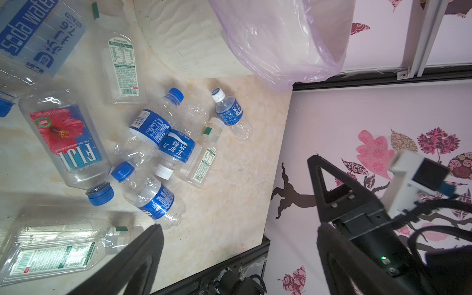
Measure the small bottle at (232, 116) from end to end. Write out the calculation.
Actual span ≈ 17.0 cm
Endpoints: (214, 90), (248, 138)
Apparent span = √((248 - 214)² + (138 - 90)²) = 59 px
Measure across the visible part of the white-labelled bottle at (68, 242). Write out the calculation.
Actual span ≈ 7.6 cm
Endpoints: (65, 219), (74, 272)
Apparent span = √((74 - 65)² + (272 - 219)²) = 54 px
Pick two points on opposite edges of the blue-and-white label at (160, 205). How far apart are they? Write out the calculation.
Actual span ≈ 3.8 cm
Endpoints: (153, 198), (167, 212)
Apparent span = √((167 - 153)² + (212 - 198)²) = 20 px
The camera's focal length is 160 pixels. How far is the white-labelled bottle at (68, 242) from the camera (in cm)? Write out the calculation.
Depth = focal length × actual span / apparent span = 160 × 7.6 / 54 = 22.5 cm
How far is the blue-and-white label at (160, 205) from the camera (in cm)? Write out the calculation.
Depth = focal length × actual span / apparent span = 160 × 3.8 / 20 = 30.4 cm
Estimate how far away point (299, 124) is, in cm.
81.2
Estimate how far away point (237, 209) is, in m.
0.584
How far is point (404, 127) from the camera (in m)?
0.575
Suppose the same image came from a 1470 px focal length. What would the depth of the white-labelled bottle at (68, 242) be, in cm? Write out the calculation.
Depth = focal length × actual span / apparent span = 1470 × 7.6 / 54 = 206.9 cm
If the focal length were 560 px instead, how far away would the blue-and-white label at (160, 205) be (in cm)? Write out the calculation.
Depth = focal length × actual span / apparent span = 560 × 3.8 / 20 = 106.4 cm
